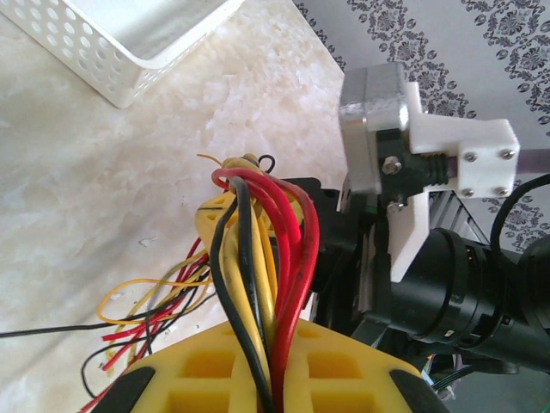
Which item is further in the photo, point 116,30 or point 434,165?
point 116,30

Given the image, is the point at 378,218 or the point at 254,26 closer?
the point at 378,218

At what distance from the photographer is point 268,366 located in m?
0.068

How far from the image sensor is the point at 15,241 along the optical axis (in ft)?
0.811

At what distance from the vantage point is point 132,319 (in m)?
0.266

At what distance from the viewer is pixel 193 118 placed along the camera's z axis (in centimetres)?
36.9

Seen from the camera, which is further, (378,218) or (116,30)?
(116,30)

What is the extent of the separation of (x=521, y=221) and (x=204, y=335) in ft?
2.303

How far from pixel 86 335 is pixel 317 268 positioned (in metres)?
0.194

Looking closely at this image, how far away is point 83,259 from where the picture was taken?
26.8 centimetres

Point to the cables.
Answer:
(259, 259)

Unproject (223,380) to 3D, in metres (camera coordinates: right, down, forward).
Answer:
(-0.008, 0.031, 0.061)

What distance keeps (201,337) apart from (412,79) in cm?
62.3

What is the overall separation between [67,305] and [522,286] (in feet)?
0.940

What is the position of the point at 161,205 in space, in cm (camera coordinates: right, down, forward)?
(-10.1, -0.4, 31.9)

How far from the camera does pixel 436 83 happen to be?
0.562 meters

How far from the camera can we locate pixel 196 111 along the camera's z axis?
374 mm

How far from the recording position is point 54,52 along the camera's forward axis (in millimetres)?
297
